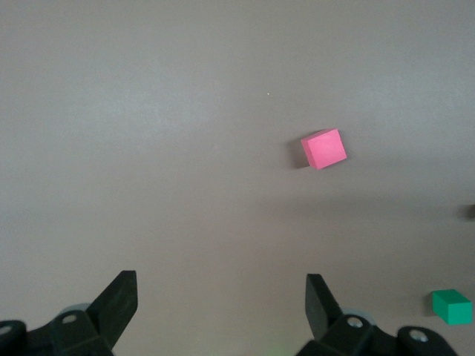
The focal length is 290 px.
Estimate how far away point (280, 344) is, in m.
0.67
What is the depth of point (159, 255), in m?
0.64
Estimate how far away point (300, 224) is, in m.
0.62
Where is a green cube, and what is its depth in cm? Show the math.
Location: (450, 305)
Endpoints: (451, 289), (453, 324)
Apparent size = sqrt((453 - 451)**2 + (324 - 289)**2) = 35 px
Actual size ~ 7.4 cm
Distance = focal length * actual size / apparent size = 290 * 7.4 / 35 = 61.3 cm
